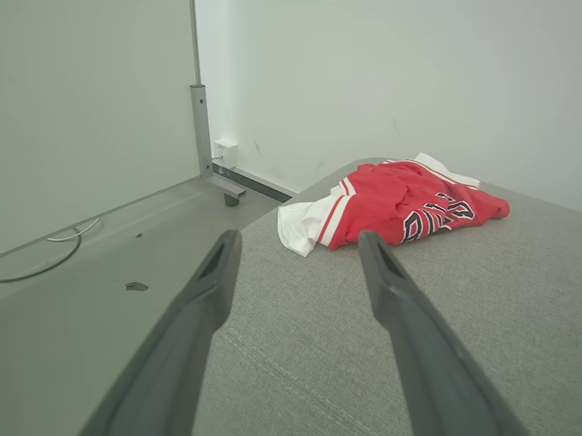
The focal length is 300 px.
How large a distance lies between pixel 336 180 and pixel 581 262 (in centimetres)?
32.1

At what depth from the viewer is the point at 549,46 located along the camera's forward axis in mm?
514

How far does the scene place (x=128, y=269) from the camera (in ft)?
2.29

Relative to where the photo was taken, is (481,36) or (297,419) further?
(481,36)

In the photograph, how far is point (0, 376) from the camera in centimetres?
44.8

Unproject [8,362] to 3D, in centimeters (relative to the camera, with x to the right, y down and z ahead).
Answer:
(-50.0, 25.5, 47.0)

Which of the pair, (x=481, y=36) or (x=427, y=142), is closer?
(x=481, y=36)

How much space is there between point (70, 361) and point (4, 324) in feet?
0.63

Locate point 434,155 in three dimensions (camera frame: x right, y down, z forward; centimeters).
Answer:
(34.4, -15.0, 69.2)

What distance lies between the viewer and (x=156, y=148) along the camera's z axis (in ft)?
2.73

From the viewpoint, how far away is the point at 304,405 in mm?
191

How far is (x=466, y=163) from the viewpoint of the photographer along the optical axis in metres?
0.66

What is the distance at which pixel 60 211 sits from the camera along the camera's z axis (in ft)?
2.23

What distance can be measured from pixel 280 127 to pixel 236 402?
834 mm

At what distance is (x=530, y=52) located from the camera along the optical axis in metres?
0.53

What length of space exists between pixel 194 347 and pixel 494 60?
74.2 cm

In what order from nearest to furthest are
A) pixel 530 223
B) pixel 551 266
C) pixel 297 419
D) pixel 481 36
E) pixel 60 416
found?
pixel 297 419, pixel 551 266, pixel 530 223, pixel 60 416, pixel 481 36
